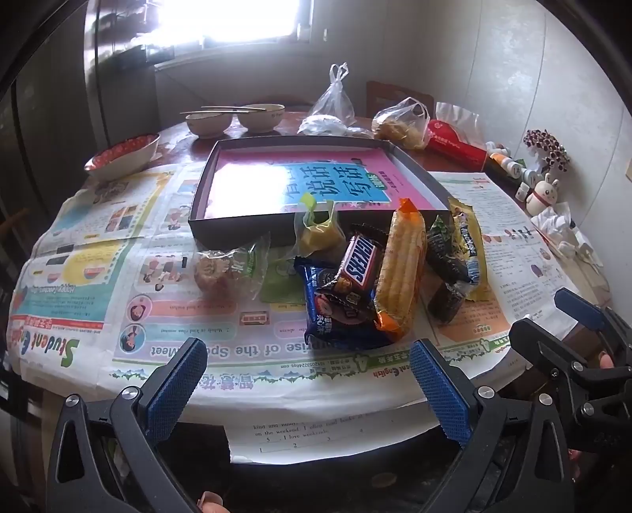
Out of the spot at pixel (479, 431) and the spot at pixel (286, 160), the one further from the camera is the spot at pixel (286, 160).
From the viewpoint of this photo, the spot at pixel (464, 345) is 0.173m away.
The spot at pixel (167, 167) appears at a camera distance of 0.352m.
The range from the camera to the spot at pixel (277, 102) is 1.119m.
